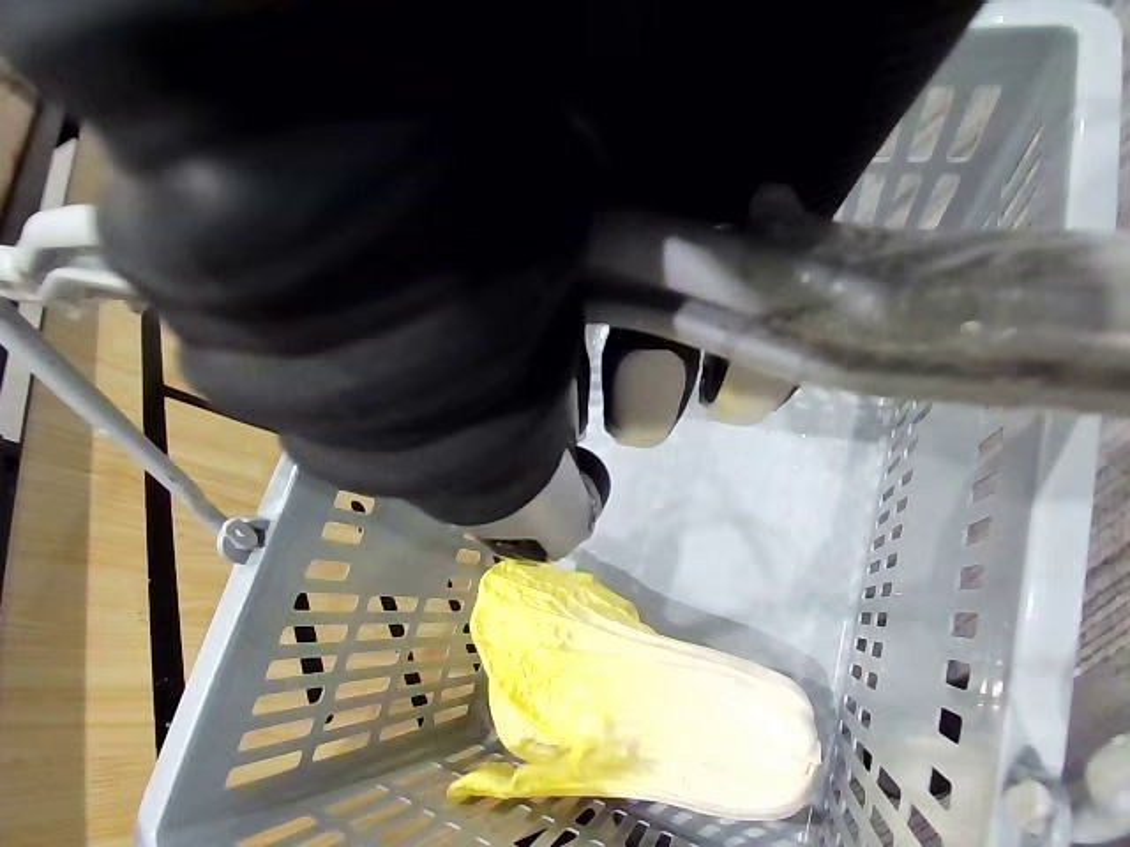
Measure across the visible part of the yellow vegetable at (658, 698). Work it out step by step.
Physical span ≈ 17.8 cm
Edges: (489, 680), (812, 716)
Span in the image = √((812 - 489)² + (716 - 680)²) = 325 px
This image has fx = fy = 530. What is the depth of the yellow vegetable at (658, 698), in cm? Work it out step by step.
Distance from the camera = focal length · physical span / span in the image = 530 · 17.8 / 325 = 29.0 cm
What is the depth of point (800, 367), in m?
0.07
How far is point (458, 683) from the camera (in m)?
0.34
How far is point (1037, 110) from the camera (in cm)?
17.0
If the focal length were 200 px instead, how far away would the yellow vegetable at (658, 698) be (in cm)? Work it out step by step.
Distance from the camera = focal length · physical span / span in the image = 200 · 17.8 / 325 = 11.0 cm
